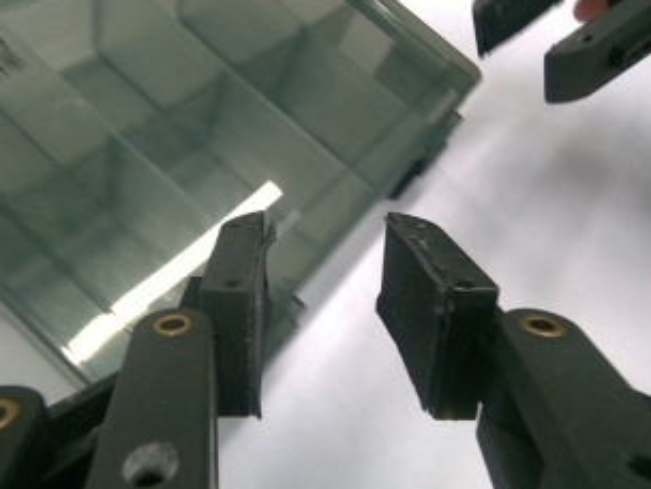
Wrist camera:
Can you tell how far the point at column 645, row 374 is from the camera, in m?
0.232 m
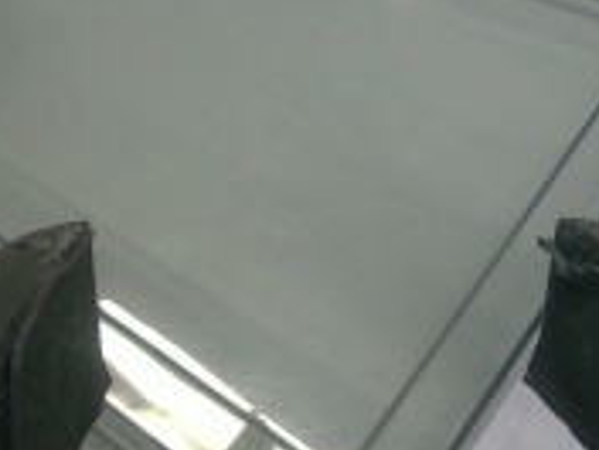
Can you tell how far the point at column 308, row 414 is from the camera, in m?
0.142 m
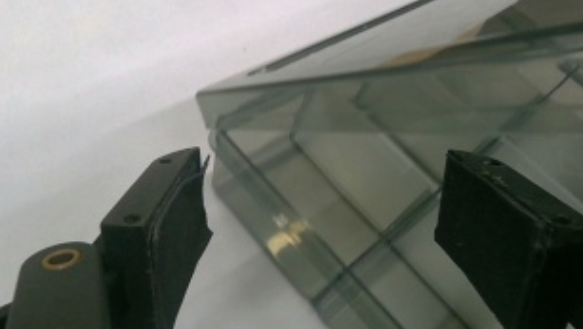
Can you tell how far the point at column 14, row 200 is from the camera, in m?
0.150 m
